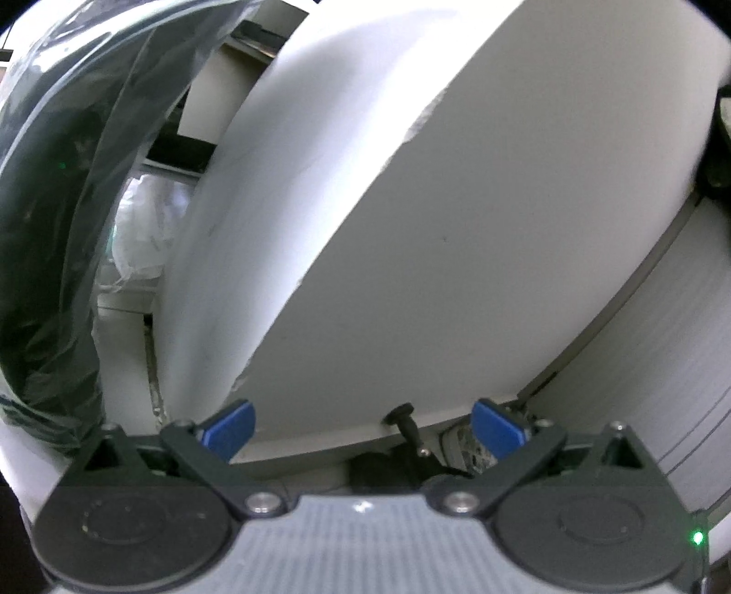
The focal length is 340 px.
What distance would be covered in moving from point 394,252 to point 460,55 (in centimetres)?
12.7

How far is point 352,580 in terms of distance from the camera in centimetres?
4.0

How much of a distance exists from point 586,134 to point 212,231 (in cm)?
34.0

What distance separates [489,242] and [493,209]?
1.42 inches

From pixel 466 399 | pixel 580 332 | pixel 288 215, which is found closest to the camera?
pixel 288 215

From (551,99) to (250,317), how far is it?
0.833ft

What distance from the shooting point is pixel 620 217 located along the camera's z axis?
1.250ft

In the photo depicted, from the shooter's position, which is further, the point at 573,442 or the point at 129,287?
the point at 129,287

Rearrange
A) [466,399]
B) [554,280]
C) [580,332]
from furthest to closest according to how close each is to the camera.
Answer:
[580,332] → [466,399] → [554,280]

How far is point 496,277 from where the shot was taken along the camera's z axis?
1.000 feet

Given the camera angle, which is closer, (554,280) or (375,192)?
(375,192)

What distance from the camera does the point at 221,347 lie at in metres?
0.25

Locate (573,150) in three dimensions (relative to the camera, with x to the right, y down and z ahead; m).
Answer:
(0.173, -0.142, 0.212)

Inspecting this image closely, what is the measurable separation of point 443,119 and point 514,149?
69 mm

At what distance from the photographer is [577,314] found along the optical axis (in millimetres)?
651

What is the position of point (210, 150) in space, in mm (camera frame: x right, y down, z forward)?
(-169, -192, 316)

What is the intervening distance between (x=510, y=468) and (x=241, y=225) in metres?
0.24

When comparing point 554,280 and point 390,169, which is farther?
point 554,280

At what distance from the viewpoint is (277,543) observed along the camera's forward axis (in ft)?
0.15

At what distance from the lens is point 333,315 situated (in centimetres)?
22.8

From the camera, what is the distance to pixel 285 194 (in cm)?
20.9

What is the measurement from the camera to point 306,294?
20.0 centimetres

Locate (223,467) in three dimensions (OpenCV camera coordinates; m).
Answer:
(-0.034, 0.035, 0.072)
